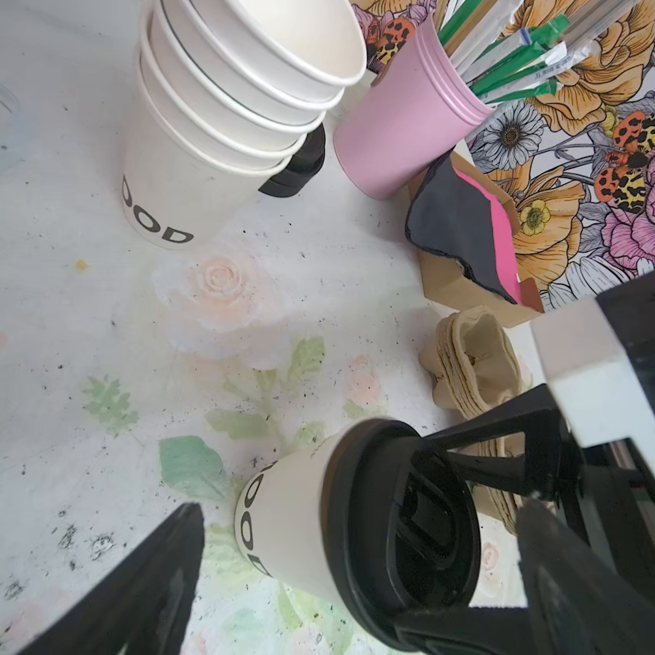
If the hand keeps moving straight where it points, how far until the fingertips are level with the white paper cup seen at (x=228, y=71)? 0.12 metres
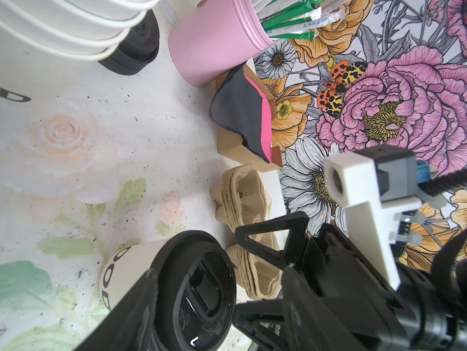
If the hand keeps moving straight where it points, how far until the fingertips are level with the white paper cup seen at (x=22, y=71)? 0.09 metres
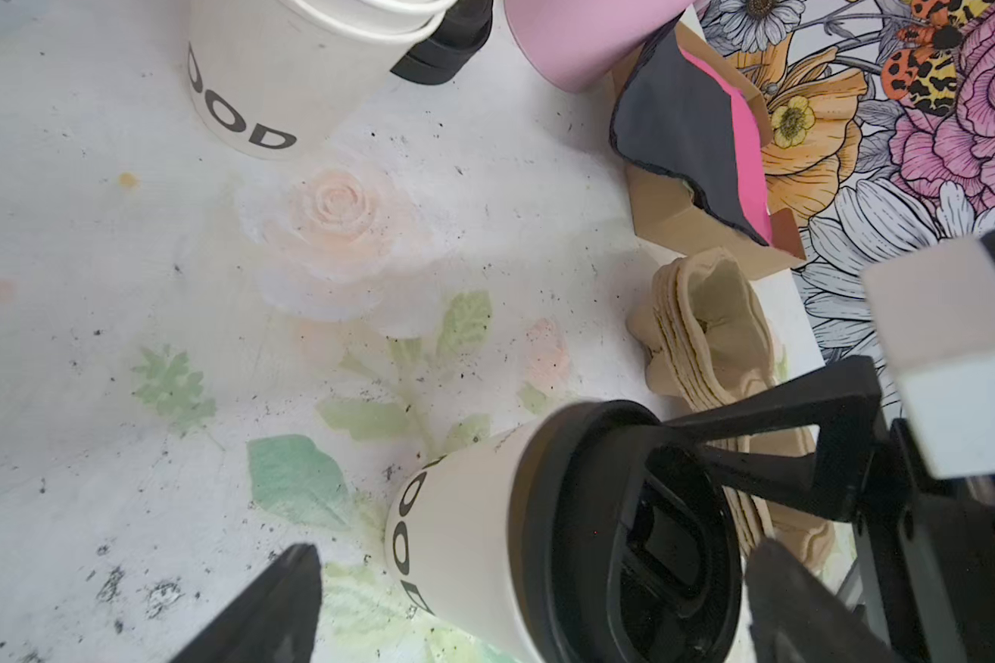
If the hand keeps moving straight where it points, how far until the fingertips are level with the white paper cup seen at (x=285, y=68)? 0.15 metres
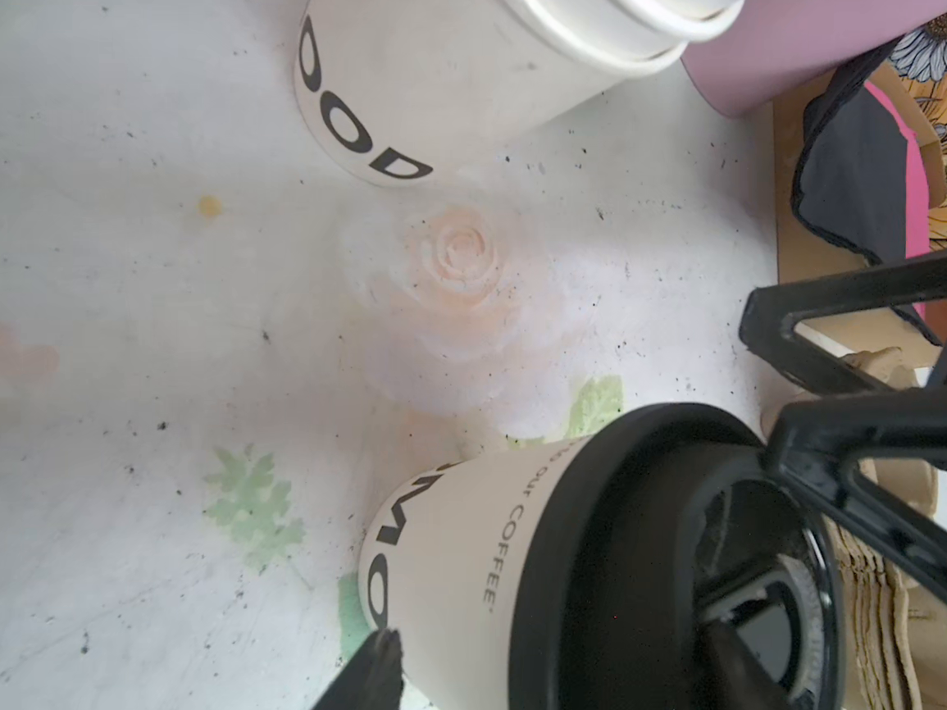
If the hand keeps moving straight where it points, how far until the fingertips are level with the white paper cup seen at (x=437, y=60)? 0.09 metres
